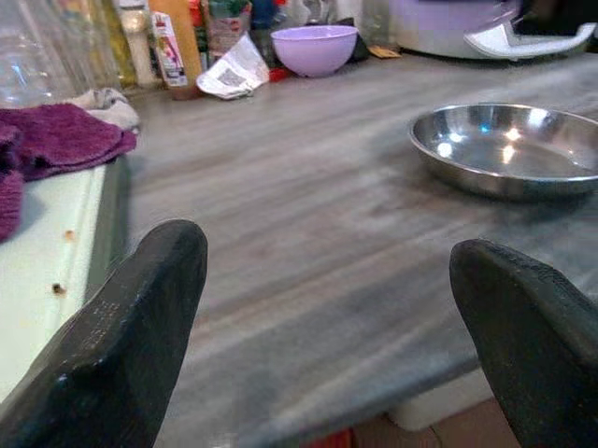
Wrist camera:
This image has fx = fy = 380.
the steel dish seen at 509,150 distance to camera = 309 mm
depth of the spot at 327,197 = 288 mm
farther target (the spot at 415,217, the spot at 284,370) = The spot at 415,217
measured depth of the spot at 248,395 = 158 mm
